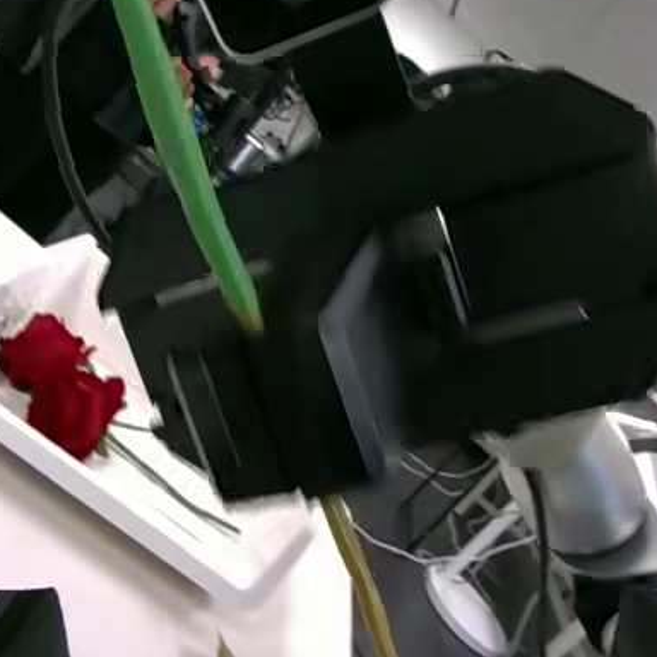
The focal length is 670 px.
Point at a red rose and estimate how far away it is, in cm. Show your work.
Position in the image: (45, 349)
Edges: (9, 377), (69, 332)
Span in pixels = √((69 - 9)² + (377 - 332)²) = 75 px
Physical span ≈ 6.9 cm
Depth = focal length · physical span / span in pixels = 670 · 6.9 / 75 = 61.6 cm
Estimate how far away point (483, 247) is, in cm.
13.2
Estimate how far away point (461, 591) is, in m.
2.883
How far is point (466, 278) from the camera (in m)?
0.133
